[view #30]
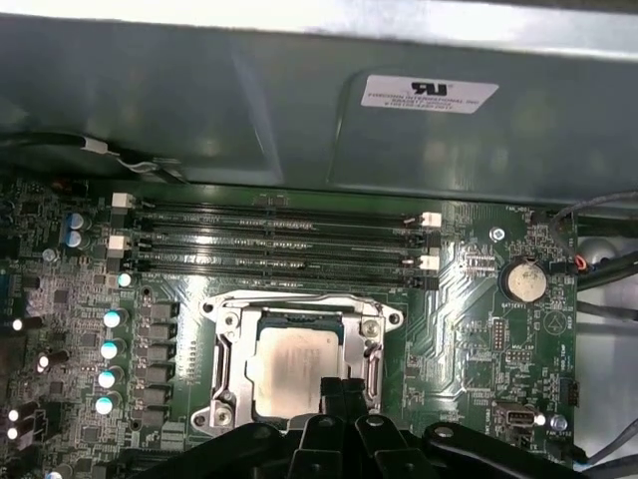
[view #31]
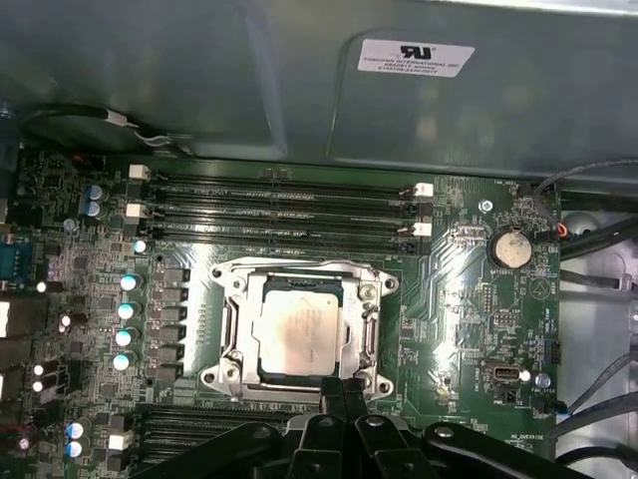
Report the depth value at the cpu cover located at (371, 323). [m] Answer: 0.21 metres
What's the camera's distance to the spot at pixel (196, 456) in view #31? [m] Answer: 0.10 metres
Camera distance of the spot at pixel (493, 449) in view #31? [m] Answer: 0.10 metres
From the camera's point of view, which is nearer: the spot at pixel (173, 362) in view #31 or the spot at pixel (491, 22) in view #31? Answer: the spot at pixel (491, 22) in view #31
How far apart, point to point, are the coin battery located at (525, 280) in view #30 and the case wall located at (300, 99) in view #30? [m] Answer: 0.16 metres
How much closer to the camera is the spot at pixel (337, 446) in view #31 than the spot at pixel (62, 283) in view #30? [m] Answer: 0.10 metres
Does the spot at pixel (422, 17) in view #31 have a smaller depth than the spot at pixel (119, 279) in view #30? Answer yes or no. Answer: yes
